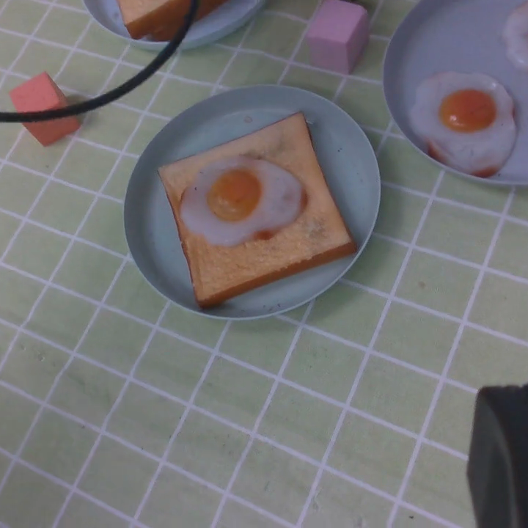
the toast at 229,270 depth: 45.2 cm
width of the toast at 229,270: 10.9 cm
